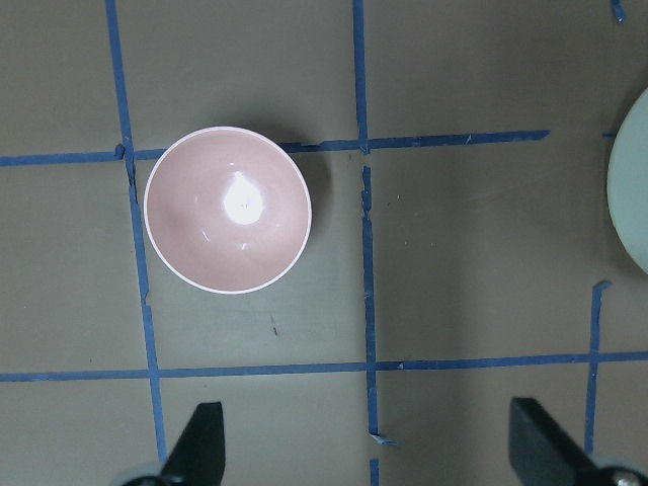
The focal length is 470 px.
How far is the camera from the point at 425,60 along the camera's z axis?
455 mm

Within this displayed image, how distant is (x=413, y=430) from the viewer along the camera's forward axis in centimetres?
52.4

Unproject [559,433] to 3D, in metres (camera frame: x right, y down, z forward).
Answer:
(0.060, 0.050, 0.121)

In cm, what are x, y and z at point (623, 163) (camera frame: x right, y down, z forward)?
(28.6, -7.6, 45.3)

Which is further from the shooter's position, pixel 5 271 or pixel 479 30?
pixel 5 271

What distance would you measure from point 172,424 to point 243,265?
0.216 metres

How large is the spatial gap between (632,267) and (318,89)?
372mm

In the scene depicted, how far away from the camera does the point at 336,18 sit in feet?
1.476

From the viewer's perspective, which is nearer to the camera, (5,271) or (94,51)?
(94,51)

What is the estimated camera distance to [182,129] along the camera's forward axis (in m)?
0.472

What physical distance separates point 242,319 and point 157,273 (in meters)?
0.103

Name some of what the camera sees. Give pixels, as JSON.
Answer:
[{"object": "pot", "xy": [636, 191]}]

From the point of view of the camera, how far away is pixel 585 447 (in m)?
0.523

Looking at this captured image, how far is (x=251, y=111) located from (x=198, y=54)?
0.074 m

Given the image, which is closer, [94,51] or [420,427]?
[94,51]

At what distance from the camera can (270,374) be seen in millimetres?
516

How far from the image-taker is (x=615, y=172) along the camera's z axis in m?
0.455

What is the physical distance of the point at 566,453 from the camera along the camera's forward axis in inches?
4.44
